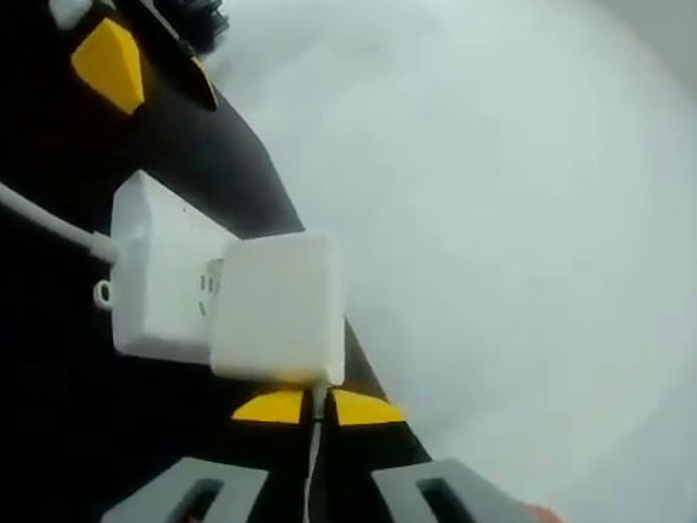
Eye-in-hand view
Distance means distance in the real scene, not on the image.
Please estimate how far the spot at pixel (108, 321) lies from the spot at pixel (397, 401).
Answer: About 0.594 m
distance camera the spot at pixel (289, 371)
Answer: About 0.113 m
How much extra distance from the camera does the spot at pixel (408, 258) have compared with the spot at pixel (221, 288)?
Answer: About 0.515 m
Would you say the spot at pixel (341, 208) or the spot at pixel (108, 321) is farther from the camera?
Answer: The spot at pixel (341, 208)
how far is the spot at pixel (573, 287) from the spot at pixel (341, 208) in real life
Answer: About 0.584 m
Tell me how far into the scene the spot at pixel (573, 287) sits, measured from the camera.
Answer: About 0.554 m
